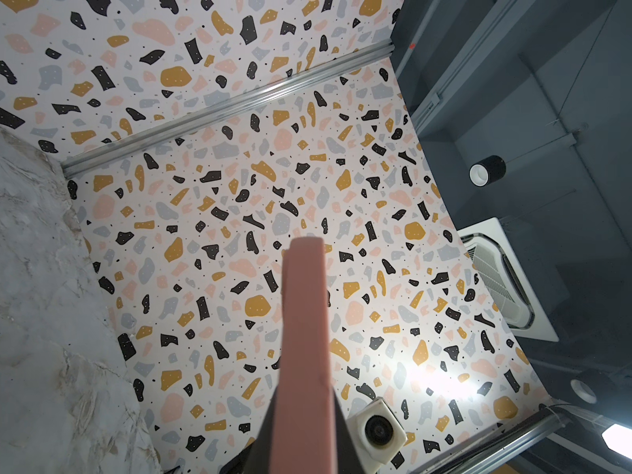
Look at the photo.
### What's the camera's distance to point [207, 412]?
approx. 60.7 centimeters

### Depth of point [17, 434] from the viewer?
approx. 29.2 centimeters

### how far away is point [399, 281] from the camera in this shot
approx. 77.4 centimeters

